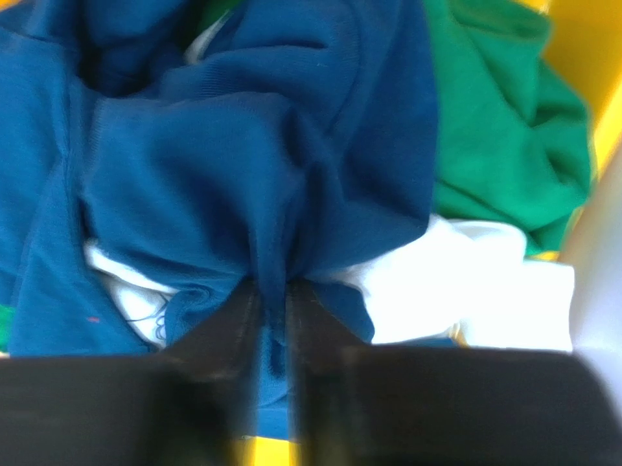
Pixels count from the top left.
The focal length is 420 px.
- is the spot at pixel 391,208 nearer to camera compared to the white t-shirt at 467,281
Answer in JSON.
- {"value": true}
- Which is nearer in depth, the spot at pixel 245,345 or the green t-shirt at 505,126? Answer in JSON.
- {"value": "spot at pixel 245,345"}
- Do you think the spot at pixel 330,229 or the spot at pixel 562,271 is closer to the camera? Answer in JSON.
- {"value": "spot at pixel 330,229"}
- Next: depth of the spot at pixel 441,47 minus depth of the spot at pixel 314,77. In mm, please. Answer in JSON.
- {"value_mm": 32}
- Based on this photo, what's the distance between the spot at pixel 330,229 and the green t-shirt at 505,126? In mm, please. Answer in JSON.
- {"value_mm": 78}
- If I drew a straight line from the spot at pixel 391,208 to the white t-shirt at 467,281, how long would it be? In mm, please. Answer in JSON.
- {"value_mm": 53}
